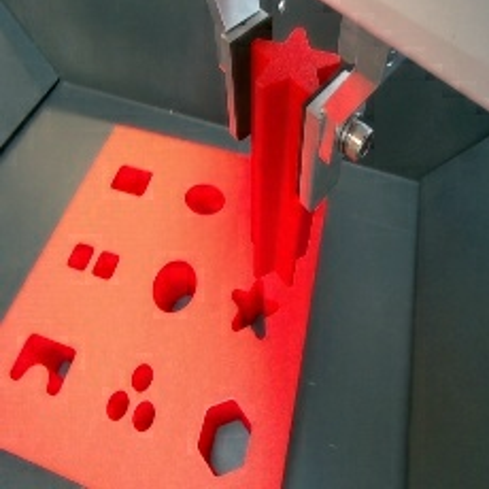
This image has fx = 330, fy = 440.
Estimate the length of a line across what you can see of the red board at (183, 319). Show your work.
Actual size ≈ 23.0 cm
Edge pixels: (19, 293), (302, 338)
Size in the image = √((302 - 19)² + (338 - 293)²) = 287 px
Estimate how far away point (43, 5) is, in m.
0.416
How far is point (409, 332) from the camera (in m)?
0.301
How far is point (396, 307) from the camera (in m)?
0.311
